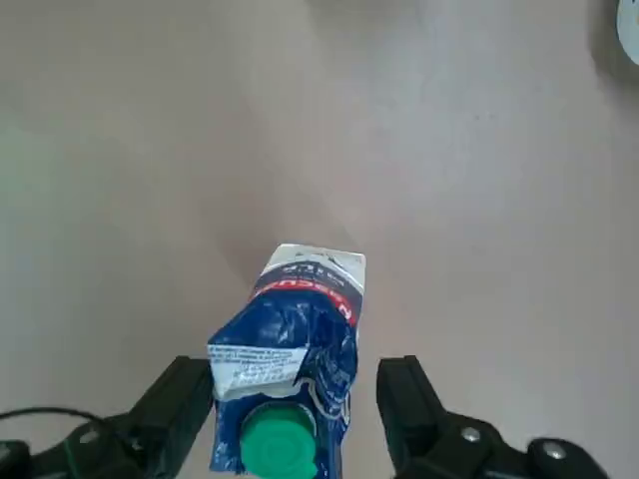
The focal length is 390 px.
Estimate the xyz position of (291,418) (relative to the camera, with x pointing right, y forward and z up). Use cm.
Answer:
(-1.2, 14.5, -6.6)

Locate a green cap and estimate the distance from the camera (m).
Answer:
(280,442), 0.146 m

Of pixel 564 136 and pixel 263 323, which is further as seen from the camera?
pixel 564 136

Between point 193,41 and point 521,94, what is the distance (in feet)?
0.886

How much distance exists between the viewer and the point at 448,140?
12.46 inches

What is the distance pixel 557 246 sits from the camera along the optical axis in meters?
0.326

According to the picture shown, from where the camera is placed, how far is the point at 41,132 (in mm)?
330

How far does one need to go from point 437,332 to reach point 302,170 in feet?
0.609

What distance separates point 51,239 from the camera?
0.345 m

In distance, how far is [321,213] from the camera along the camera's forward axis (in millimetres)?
330

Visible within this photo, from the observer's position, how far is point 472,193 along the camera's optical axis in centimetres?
32.2

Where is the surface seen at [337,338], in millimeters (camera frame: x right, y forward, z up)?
(6, 152, -37)

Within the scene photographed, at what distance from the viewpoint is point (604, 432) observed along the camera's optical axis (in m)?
0.349

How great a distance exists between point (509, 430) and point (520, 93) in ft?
0.977

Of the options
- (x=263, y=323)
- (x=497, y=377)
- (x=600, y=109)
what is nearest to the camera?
(x=263, y=323)

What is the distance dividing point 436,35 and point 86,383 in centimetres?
44.0

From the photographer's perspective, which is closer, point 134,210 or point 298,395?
point 298,395

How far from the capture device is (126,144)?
329mm
